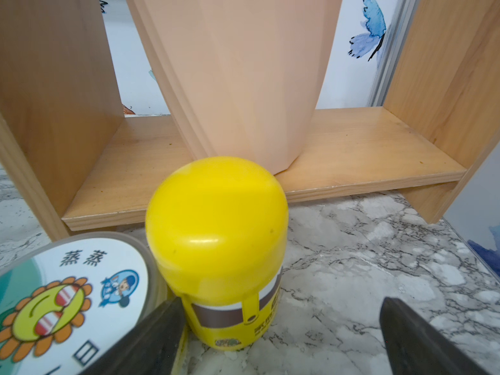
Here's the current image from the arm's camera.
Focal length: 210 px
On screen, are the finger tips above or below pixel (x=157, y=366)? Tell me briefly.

The finger tips appear above pixel (x=157, y=366) in the picture.

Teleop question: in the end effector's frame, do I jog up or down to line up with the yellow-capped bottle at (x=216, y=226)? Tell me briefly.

It's up in the gripper's frame.

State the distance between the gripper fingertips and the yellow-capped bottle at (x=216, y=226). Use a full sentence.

The gap between the jaw tips and the yellow-capped bottle at (x=216, y=226) is about 45mm.

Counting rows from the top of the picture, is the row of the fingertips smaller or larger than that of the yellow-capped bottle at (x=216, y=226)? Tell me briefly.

The row number is larger for the fingertips.

